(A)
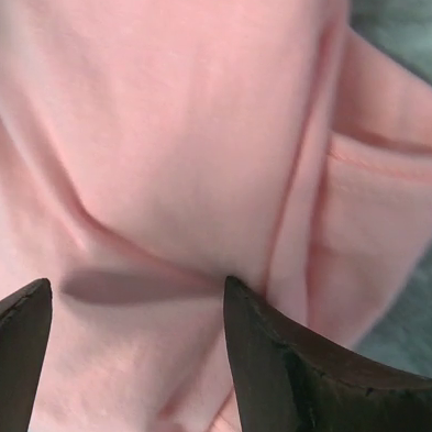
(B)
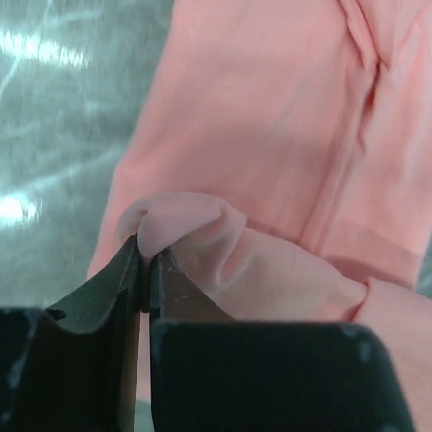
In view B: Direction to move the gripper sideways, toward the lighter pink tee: right.
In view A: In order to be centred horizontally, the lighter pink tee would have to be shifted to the right.
